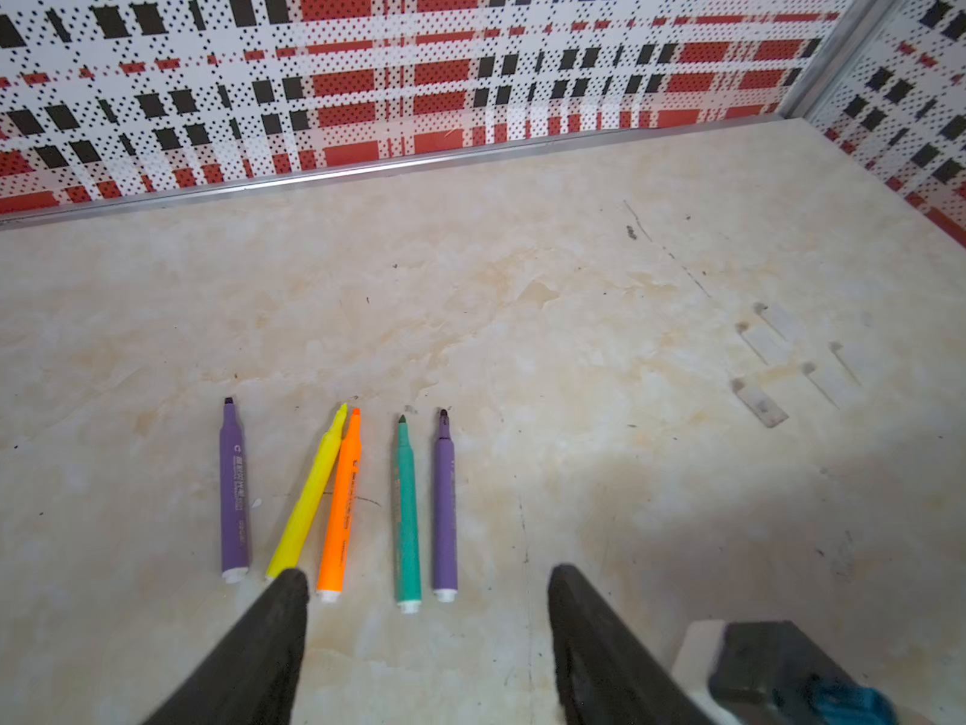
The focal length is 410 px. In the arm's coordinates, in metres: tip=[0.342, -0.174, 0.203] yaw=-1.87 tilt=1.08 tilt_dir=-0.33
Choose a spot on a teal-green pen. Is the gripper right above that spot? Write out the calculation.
Teal-green pen: pixel (409, 590)
Going straight down, the gripper lands at: (410, 633)
Error right in the image ≈ -0.001 m
Error up in the image ≈ 0.021 m
Image right, in the arm's axes = (cos(yaw), sin(yaw)) = (cos(-1.87), sin(-1.87)) = (-0.295, -0.956)
Image up, in the arm's axes = (-sin(yaw), cos(yaw)) = (0.956, -0.295)
Move = error right · image right + error up · image up = -0.001 · (-0.295, -0.956) + 0.021 · (0.956, -0.295) = (0.020, -0.005) m
Target = tip + move = (0.342, -0.174) + (0.020, -0.005) = (0.362, -0.179) m
Distance to move = √(0.020² + (-0.005)²) = 0.021 m
Lined up (within 0.02 m)? 0.021 ≥ 0.02, so no
